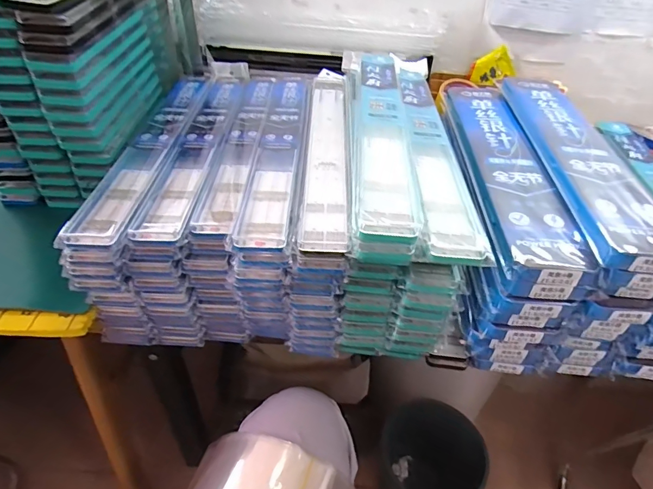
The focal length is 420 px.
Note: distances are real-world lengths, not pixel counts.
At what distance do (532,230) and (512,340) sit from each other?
5.08 inches

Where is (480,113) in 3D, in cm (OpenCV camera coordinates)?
(24.1, -20.5, 65.0)

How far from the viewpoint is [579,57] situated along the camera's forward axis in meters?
0.861

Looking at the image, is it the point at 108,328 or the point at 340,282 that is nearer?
the point at 340,282

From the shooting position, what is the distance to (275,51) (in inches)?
36.94

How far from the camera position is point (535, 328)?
46.1cm

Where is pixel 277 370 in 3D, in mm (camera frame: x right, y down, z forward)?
(-121, 311, 1034)

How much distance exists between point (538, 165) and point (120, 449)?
1039 mm

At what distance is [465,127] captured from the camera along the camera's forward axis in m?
0.610

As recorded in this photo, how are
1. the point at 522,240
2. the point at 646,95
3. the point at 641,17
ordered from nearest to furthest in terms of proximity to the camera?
the point at 522,240 → the point at 641,17 → the point at 646,95

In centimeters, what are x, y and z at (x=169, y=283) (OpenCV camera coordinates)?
(-18.6, 4.6, 49.9)

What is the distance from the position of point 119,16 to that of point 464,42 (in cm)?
66.0

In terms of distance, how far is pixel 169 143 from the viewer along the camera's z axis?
59.2 cm

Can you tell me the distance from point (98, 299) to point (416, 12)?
767 millimetres

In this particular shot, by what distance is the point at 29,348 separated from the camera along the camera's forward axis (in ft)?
3.993

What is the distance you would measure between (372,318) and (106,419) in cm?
73.6

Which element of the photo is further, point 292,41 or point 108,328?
point 292,41

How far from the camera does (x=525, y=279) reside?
0.415 meters

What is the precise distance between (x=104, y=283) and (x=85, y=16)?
343 mm

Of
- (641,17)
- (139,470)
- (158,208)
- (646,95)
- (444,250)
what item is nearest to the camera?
(444,250)

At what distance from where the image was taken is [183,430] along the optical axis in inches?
40.06

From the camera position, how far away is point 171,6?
28.62 inches

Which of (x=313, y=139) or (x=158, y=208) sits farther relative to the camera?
(x=313, y=139)
